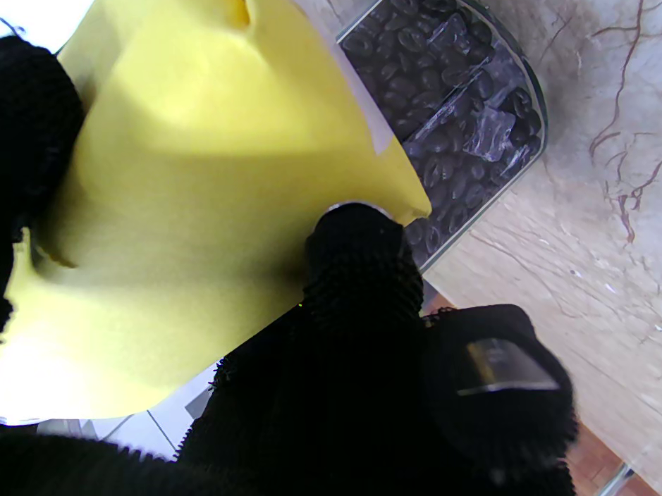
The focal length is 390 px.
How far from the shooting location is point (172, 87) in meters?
0.07

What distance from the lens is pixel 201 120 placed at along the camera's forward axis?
7.3 cm

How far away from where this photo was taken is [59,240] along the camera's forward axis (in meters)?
0.08

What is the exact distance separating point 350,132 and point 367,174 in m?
0.01

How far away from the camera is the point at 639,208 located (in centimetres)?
16.3

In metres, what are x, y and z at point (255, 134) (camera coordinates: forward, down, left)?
(0.077, -0.023, 0.015)

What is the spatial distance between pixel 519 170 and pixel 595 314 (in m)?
0.15

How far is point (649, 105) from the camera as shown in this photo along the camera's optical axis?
13.0cm

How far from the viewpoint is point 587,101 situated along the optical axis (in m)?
0.15

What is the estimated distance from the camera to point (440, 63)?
0.465ft

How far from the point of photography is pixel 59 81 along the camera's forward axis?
73mm

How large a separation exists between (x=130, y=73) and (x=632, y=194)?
183 millimetres

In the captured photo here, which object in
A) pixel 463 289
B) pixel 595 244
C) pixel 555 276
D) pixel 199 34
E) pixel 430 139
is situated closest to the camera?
pixel 199 34

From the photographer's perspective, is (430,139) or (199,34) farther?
(430,139)

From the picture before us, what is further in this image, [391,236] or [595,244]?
[595,244]

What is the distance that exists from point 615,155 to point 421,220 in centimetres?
8.1

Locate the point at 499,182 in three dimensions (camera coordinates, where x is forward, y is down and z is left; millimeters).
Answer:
(156, -26, -66)

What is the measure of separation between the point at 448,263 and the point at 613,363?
15.5 centimetres

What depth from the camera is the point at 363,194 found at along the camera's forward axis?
94 mm

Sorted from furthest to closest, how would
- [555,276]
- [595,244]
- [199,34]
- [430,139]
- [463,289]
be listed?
1. [463,289]
2. [555,276]
3. [595,244]
4. [430,139]
5. [199,34]

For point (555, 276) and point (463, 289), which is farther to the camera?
point (463, 289)

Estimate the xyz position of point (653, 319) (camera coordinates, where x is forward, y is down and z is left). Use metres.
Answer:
(0.211, 0.039, -0.173)

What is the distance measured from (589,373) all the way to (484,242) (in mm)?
149
